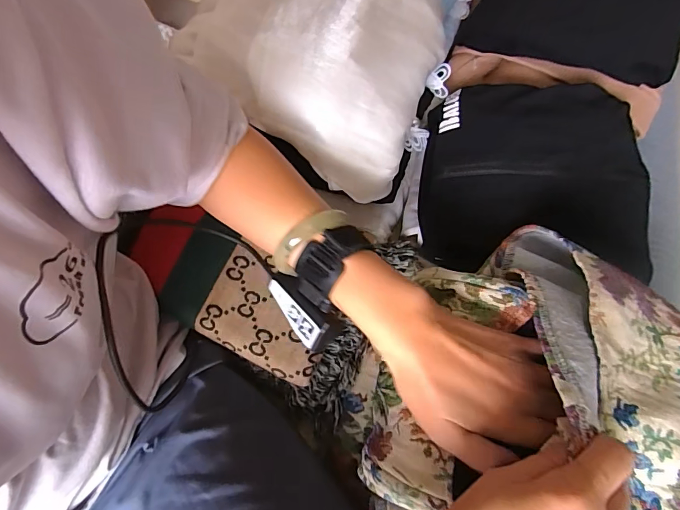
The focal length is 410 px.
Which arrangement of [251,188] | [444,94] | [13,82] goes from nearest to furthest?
[13,82] → [251,188] → [444,94]

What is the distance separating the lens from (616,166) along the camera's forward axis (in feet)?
1.40

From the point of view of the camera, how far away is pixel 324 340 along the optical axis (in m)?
0.32

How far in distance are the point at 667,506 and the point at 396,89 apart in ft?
1.28

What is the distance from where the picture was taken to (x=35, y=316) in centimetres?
20.6

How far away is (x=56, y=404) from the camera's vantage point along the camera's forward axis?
0.786ft

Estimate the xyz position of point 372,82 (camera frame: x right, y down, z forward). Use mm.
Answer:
(32, -169, 401)

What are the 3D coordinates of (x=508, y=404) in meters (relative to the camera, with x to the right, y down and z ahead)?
(0.108, 0.096, 0.263)

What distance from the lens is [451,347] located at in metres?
0.28

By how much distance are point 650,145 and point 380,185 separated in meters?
0.42

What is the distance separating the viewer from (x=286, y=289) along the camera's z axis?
0.34 metres

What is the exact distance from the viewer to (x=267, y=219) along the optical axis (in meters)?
0.31

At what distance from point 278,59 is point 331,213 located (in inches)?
6.92

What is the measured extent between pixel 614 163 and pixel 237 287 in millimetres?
408

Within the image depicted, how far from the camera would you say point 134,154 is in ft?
0.66

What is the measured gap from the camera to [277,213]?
12.12 inches

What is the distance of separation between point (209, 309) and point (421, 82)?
325mm

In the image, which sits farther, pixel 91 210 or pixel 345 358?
pixel 345 358

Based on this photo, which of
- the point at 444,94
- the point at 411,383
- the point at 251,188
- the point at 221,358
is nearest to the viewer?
the point at 411,383

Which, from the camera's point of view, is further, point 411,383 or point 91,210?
point 411,383

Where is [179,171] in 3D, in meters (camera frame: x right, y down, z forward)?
(-0.092, -0.048, 0.235)

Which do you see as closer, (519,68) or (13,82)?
(13,82)

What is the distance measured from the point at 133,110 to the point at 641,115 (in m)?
0.58
